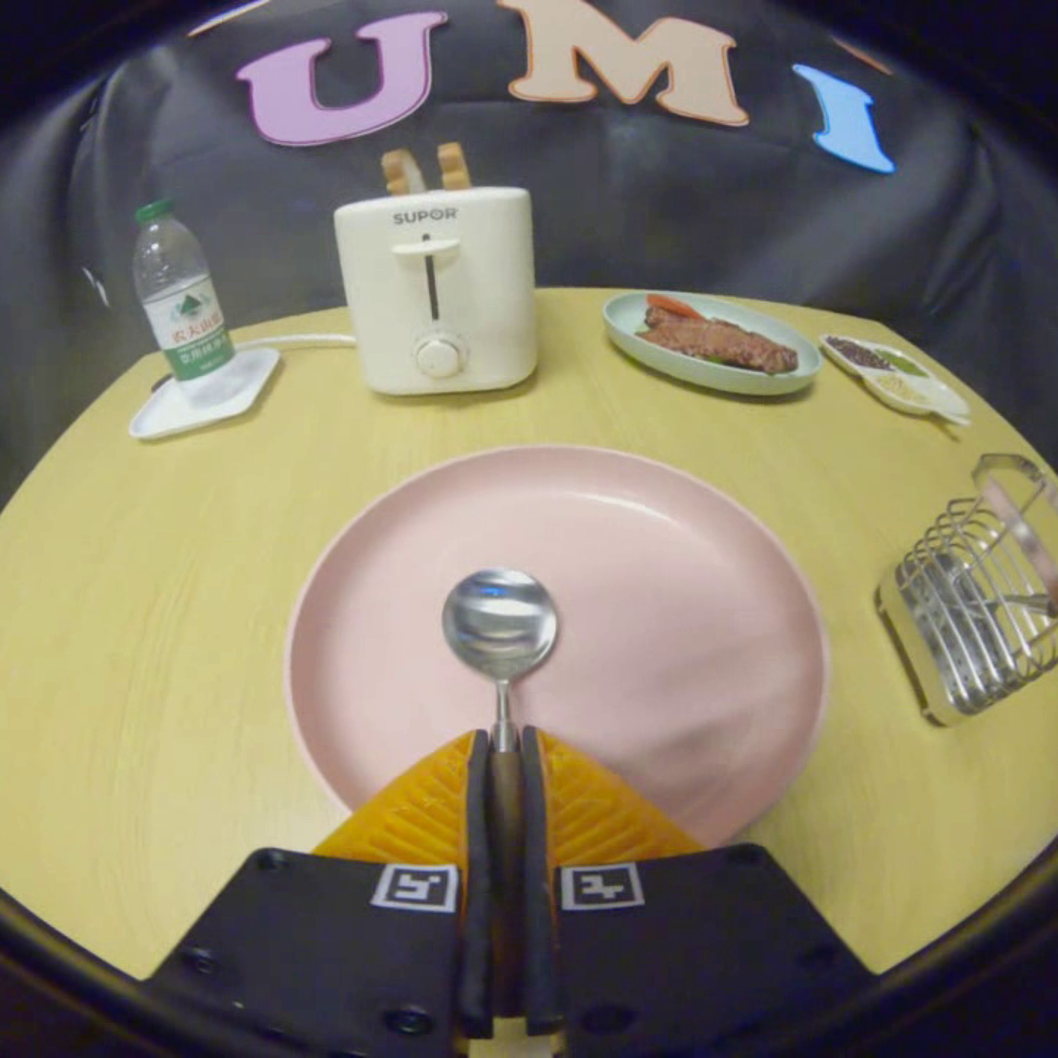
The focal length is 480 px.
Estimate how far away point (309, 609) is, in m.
0.175
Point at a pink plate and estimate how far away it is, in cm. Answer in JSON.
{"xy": [676, 685], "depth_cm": 17.7}
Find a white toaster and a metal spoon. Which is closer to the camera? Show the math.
White toaster: pixel (435, 244), depth ≈ 22.2 cm
Metal spoon: pixel (500, 612), depth ≈ 19.5 cm
Compare the depths: 19.5 < 22.2
Closer: metal spoon
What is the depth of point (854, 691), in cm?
17.0
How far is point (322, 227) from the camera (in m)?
0.485
